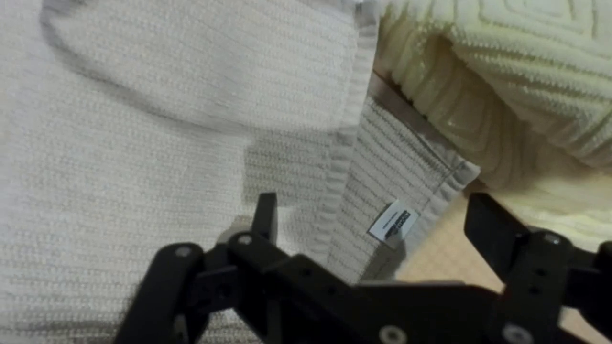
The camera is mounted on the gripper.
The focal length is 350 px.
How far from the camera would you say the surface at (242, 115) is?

7.0 inches.

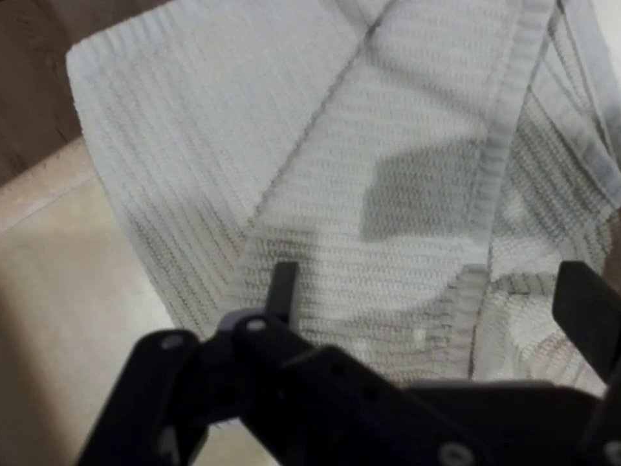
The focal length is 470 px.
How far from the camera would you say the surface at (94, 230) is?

9.6 inches.

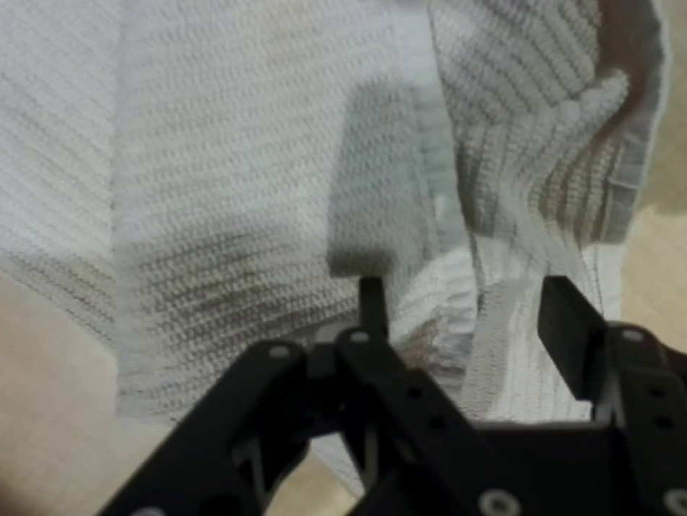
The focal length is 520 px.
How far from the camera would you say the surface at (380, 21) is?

6.0 inches.

